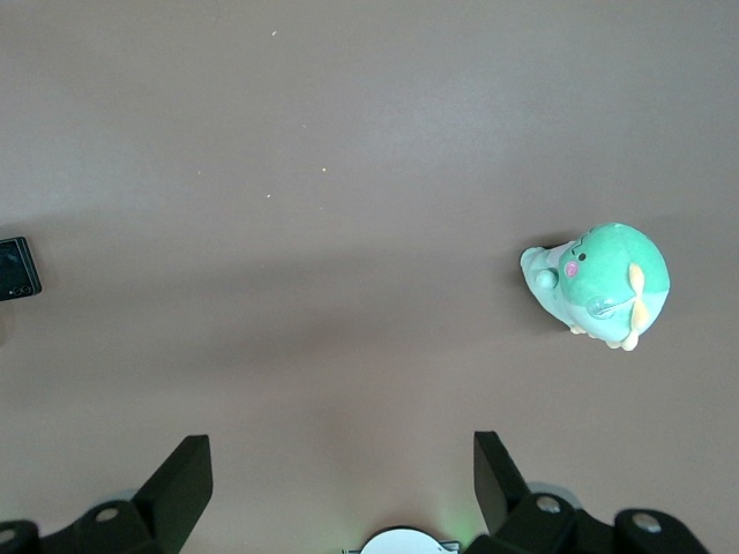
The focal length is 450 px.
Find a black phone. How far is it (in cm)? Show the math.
Pixel: (19, 277)
Endpoints: (11, 239), (21, 297)
Size in the image = sqrt((21 - 11)^2 + (297 - 239)^2) = 59 px
Actual size ≈ 8.4 cm
Depth = focal length * actual size / size in the image = 450 * 8.4 / 59 = 64.1 cm
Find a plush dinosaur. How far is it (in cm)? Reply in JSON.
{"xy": [604, 282], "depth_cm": 44.3}
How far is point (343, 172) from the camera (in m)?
0.595
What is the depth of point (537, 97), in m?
0.563
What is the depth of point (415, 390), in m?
0.658
